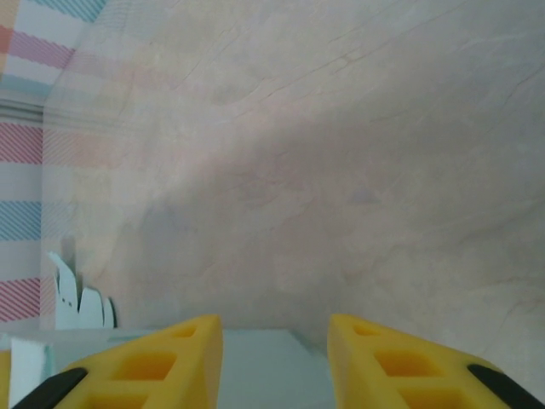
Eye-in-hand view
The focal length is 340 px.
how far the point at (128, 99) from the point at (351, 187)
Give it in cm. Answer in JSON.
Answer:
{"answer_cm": 28.4}
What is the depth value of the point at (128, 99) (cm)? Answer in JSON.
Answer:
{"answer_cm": 33.8}
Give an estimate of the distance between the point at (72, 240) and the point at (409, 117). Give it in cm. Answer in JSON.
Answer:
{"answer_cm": 52.4}
